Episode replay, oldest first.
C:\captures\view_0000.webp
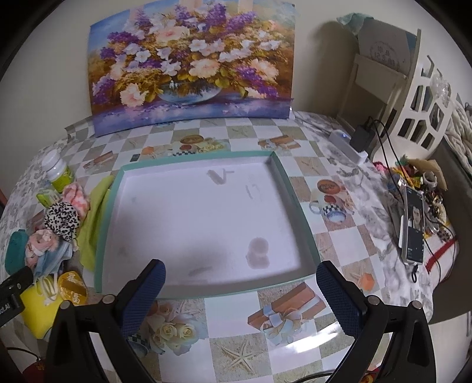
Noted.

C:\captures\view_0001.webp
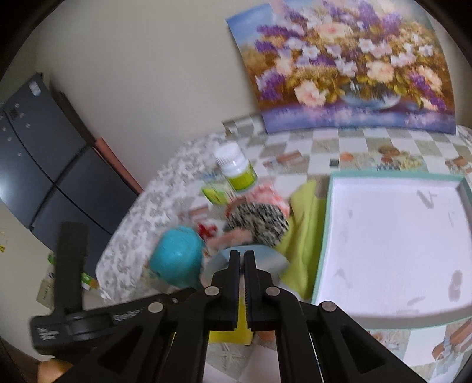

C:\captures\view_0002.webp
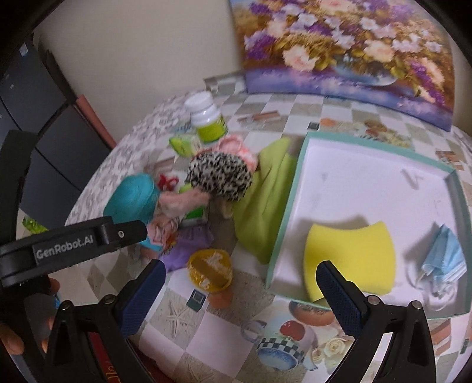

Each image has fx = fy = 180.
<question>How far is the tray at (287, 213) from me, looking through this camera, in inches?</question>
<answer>7.6in</answer>
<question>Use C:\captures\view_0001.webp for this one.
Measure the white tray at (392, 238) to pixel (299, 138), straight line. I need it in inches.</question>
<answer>12.9in</answer>
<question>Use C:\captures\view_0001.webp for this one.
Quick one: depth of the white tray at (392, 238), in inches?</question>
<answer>7.1in</answer>
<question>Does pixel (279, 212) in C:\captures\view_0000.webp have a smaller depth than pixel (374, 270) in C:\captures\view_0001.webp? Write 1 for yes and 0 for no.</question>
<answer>0</answer>
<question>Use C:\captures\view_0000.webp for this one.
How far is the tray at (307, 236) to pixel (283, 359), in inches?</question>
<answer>6.6in</answer>
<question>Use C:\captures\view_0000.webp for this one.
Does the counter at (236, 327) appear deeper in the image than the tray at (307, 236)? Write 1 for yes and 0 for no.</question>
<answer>0</answer>
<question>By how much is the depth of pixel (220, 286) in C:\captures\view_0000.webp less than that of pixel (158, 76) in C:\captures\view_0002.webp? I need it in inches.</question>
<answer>14.5in</answer>
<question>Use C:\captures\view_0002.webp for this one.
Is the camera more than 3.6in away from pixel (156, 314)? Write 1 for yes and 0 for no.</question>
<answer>1</answer>
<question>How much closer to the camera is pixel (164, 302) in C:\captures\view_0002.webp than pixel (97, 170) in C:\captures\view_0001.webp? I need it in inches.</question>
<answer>35.2in</answer>
